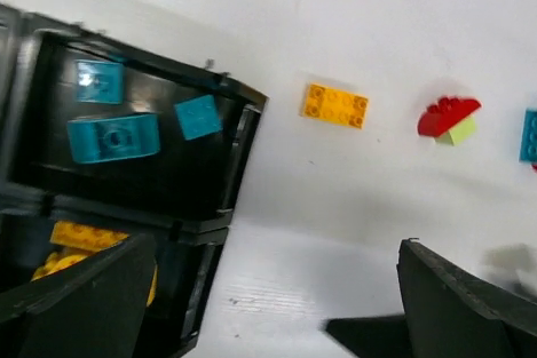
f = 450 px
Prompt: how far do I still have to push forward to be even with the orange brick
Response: Approx. 25.8 centimeters.

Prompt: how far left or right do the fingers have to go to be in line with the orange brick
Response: Close to 4.6 centimeters right.

